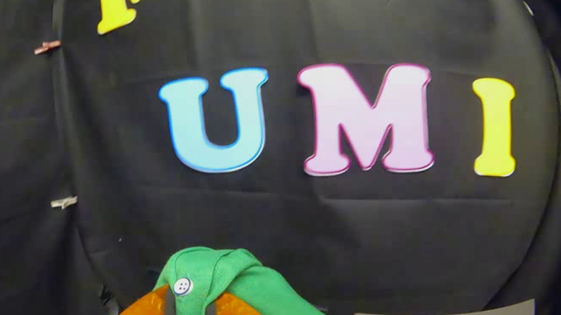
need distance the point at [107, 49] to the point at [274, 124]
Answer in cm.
66.7 cm.
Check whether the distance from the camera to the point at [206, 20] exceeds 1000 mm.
No.
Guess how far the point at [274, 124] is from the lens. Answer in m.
0.744 m.
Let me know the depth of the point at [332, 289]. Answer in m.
0.787 m.
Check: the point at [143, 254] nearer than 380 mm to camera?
No.
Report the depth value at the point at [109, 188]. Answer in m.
0.868 m.
